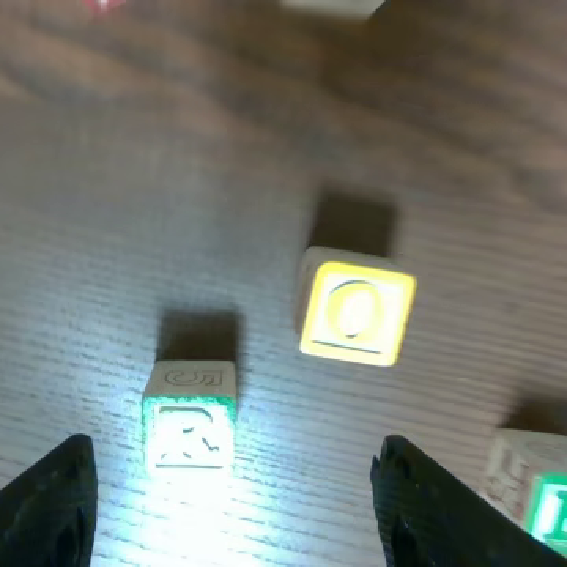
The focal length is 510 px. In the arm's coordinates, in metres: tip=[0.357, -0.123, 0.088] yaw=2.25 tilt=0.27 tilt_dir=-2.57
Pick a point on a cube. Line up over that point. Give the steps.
Cube: at (189, 396)
Where the gripper would land: (221, 326)
Offset right in the picture ≈ -0.010 m
Offset up in the picture ≈ -0.014 m
Picture right, in the arm's axes = (cos(yaw), sin(yaw)) = (cos(2.25), sin(2.25)) = (-0.628, 0.778)
Picture up, in the arm's axes = (-sin(yaw), cos(yaw)) = (-0.778, -0.628)
Move = offset right · picture right + offset up · picture up = -0.010 · (-0.628, 0.778) + (-0.014) · (-0.778, -0.628) = (0.017, 0.001) m
New position = tip + move = (0.357, -0.123) + (0.017, 0.001) = (0.374, -0.122) m
Distance to move = √(0.017² + 0.001²) = 0.017 m
Lined up to begin with (within 0.02 m)? 0.017 < 0.02, so yes
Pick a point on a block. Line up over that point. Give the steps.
Block: at (558, 490)
Where the gripper would land: (221, 326)
Offset right in the picture ≈ 0.112 m
Offset up in the picture ≈ -0.046 m
Picture right, in the arm's axes = (cos(yaw), sin(yaw)) = (cos(2.25), sin(2.25)) = (-0.628, 0.778)
Picture up, in the arm's axes = (-sin(yaw), cos(yaw)) = (-0.778, -0.628)
Move = offset right · picture right + offset up · picture up = 0.112 · (-0.628, 0.778) + (-0.046) · (-0.778, -0.628) = (-0.035, 0.116) m
New position = tip + move = (0.357, -0.123) + (-0.035, 0.116) = (0.322, -0.007) m
Distance to move = √((-0.035)² + 0.116²) = 0.121 m
Lined up to begin with (within 0.02 m)? 0.121 ≥ 0.02, so no
